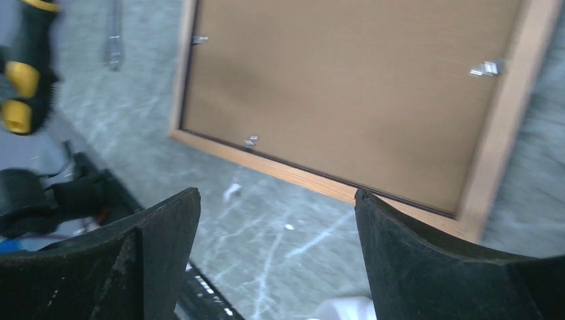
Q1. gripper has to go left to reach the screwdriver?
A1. yes

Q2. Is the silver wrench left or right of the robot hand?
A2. left

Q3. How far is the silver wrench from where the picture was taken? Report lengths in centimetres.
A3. ~45.1 centimeters

